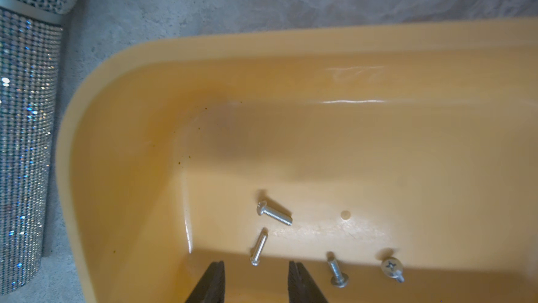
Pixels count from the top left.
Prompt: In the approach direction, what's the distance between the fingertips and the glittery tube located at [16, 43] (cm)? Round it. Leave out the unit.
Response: 5

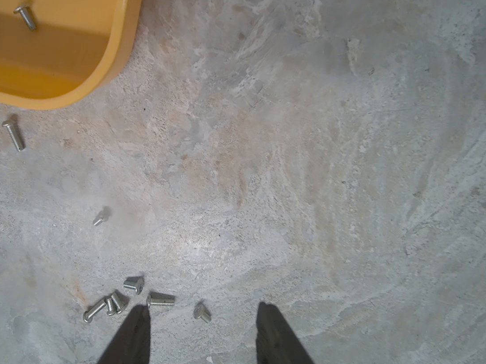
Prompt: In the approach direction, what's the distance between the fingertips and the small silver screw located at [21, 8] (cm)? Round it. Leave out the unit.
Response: 17

